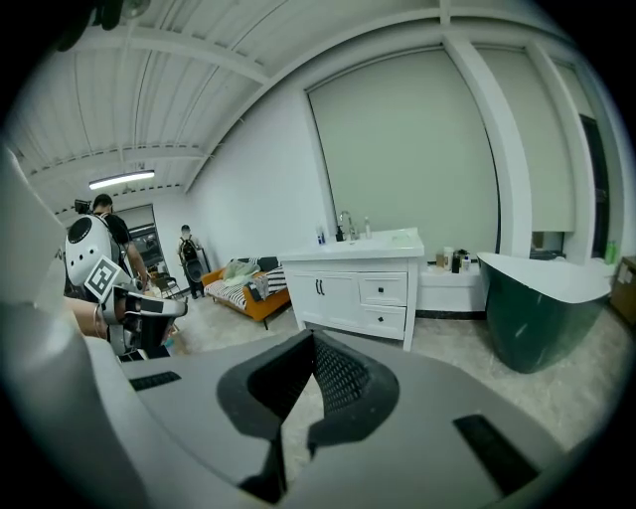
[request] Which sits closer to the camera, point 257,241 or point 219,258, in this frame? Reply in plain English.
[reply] I'd say point 257,241.
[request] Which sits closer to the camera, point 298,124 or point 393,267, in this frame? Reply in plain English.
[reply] I'd say point 393,267.
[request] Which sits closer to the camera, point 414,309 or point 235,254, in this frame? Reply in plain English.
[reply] I'd say point 414,309.
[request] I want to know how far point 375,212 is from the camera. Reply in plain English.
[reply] Approximately 1.34 m.
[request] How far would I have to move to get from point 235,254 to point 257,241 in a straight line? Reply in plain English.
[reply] About 0.83 m, straight-line.
